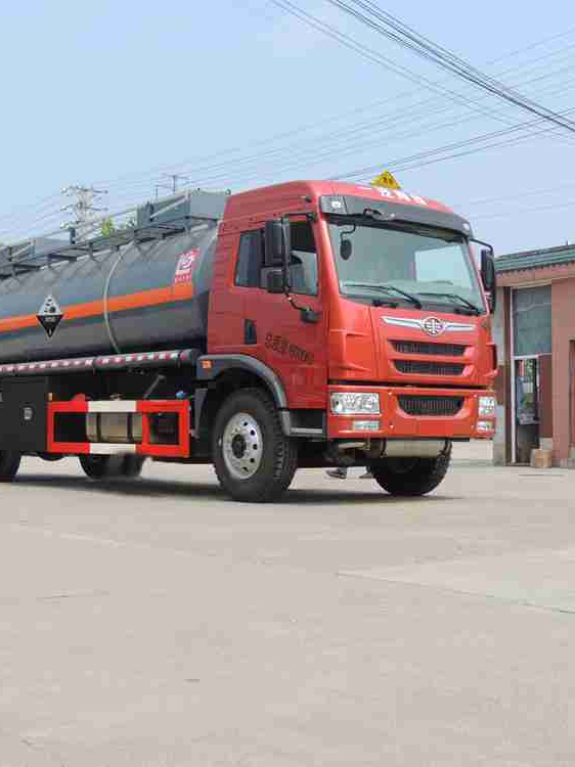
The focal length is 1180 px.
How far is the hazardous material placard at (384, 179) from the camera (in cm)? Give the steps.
Endpoints: (371, 180), (402, 187)
Actual span ≈ 29.0 cm
Span in pixels = √((402 - 371)² + (187 - 180)²) = 32 px
Depth = focal length · actual span / span in pixels = 1180 · 29.0 / 32 = 1069.4 cm
